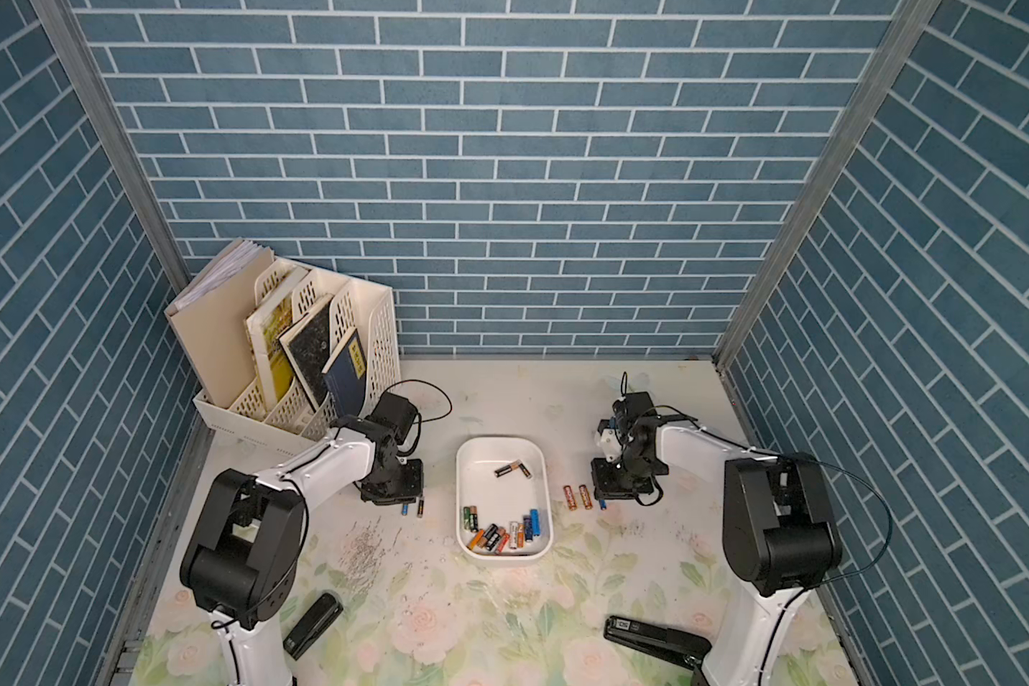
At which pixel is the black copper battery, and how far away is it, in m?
(503, 470), 1.028 m
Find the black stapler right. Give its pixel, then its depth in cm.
(685, 647), 80.0 cm
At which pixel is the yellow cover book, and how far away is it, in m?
(273, 368), 0.996 m
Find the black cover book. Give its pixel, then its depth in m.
(306, 345), 0.993 m
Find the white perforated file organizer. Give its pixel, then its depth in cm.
(322, 340), 101.8 cm
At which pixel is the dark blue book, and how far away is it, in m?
(348, 373), 1.055 m
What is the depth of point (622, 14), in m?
0.753
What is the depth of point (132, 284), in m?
0.945
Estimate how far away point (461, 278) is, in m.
1.099
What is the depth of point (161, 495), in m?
1.044
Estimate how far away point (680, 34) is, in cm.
77.5
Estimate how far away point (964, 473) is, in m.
0.684
